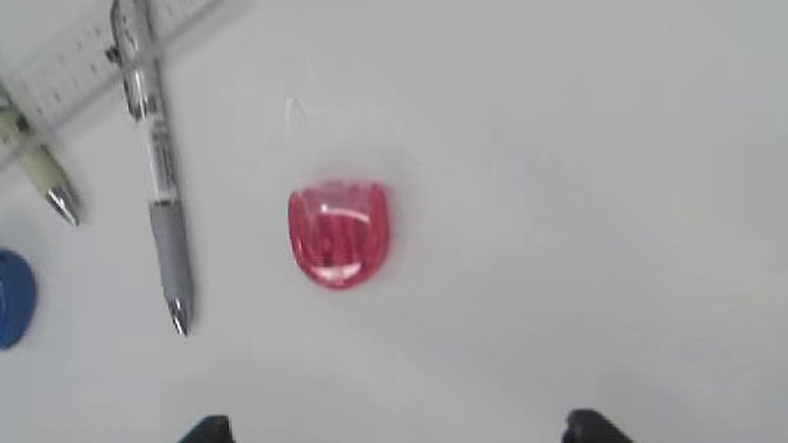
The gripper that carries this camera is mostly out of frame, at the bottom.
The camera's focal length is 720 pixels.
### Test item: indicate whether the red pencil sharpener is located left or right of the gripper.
left

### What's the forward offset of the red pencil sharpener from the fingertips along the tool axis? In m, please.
0.158

